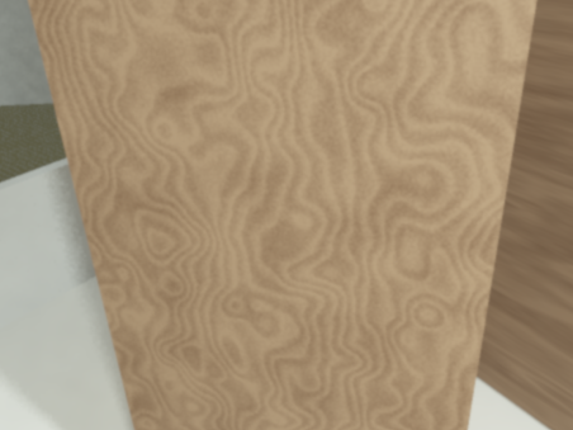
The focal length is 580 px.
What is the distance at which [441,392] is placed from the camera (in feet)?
1.227

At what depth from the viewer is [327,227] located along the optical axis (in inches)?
13.33

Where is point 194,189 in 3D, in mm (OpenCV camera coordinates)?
(-55, -15, 354)

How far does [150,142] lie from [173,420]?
0.243 m

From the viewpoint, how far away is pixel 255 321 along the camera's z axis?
392mm

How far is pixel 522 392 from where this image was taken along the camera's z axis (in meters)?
0.623

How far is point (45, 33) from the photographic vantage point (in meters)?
0.332

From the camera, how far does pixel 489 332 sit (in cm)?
63.6

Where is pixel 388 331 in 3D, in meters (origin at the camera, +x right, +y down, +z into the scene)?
(0.064, 0.073, 0.363)

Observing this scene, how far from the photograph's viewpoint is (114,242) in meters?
0.395

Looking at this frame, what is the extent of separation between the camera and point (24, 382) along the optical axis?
70.9 centimetres

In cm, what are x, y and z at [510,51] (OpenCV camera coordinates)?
(10.2, -7.5, 26.2)

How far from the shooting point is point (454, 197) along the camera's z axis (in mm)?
305
